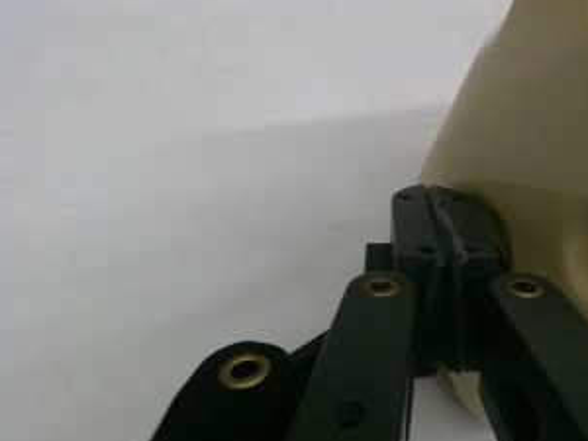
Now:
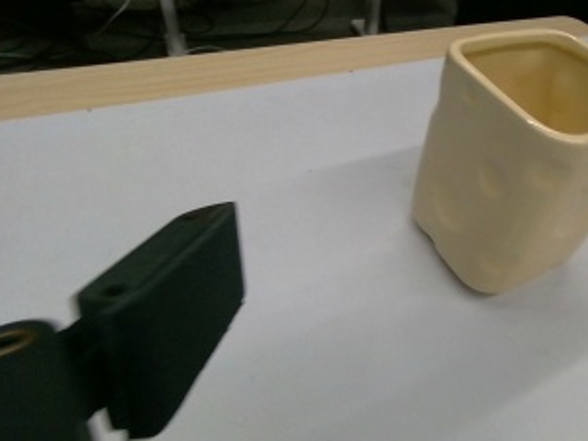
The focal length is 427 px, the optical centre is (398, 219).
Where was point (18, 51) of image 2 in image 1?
out of view
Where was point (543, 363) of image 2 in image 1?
out of view
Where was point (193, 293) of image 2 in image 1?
on the gripper
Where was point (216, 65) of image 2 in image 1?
out of view
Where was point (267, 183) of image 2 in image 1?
[408, 119]
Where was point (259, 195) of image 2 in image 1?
[401, 136]
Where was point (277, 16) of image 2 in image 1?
out of view
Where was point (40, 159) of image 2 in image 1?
[62, 31]
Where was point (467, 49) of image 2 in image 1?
out of view
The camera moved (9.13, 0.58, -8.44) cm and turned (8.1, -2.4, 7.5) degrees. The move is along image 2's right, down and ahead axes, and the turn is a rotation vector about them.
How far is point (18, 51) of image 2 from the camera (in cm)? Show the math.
Match in image 1: out of view, so can't triangulate
Depth ≈ 135.2 cm
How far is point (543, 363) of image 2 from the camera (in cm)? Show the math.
Match in image 1: out of view, so can't triangulate
Depth ≈ 21.2 cm
